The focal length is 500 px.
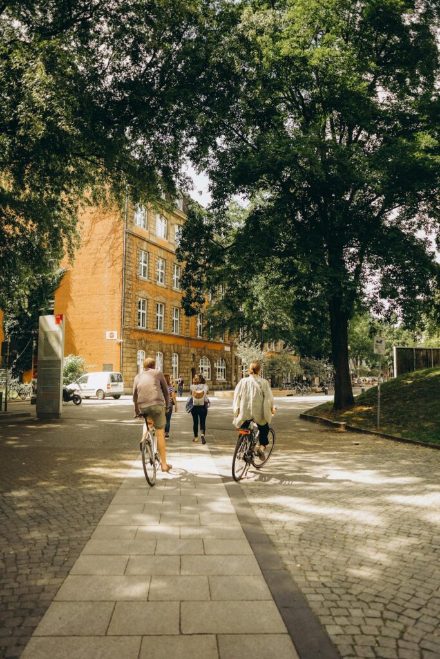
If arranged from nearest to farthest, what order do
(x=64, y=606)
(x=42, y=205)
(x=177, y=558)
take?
(x=64, y=606) < (x=177, y=558) < (x=42, y=205)

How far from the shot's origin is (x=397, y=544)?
4.57 m

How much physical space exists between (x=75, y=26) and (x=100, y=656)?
44.2ft

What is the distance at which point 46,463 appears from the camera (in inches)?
335

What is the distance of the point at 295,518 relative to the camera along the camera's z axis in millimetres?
5414

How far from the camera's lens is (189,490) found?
21.8 feet

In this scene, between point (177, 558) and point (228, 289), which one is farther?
point (228, 289)

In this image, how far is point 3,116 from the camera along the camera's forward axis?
1079 centimetres

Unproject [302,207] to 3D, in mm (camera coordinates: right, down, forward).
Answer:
(2669, -3952, 16234)

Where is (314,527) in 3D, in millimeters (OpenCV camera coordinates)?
(955, 2010, 5090)

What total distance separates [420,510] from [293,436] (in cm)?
737

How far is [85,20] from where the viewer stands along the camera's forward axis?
39.6ft

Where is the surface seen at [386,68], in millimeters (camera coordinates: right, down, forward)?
(5417, -8480, 16281)

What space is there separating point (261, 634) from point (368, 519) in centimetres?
287

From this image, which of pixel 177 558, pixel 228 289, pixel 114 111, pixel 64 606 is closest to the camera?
pixel 64 606

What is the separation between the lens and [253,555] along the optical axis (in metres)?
4.16

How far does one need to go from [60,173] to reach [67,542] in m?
10.7

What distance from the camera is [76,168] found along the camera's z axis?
1362cm

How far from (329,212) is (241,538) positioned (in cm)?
1307

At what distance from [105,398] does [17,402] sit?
672 cm

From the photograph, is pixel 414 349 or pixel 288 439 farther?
pixel 414 349

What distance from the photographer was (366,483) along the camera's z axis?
7184 millimetres

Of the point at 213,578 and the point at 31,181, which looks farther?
the point at 31,181
